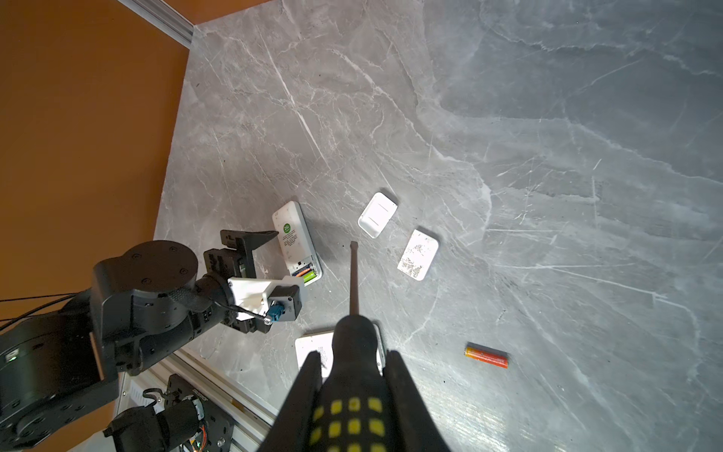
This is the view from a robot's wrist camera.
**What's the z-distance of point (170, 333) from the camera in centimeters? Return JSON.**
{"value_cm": 26.6}

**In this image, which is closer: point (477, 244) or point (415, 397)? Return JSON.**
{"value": "point (415, 397)"}

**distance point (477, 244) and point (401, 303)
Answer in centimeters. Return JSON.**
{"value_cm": 12.0}

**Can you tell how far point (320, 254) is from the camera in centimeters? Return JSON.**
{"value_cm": 41.0}

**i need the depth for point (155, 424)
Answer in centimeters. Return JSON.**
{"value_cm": 42.5}

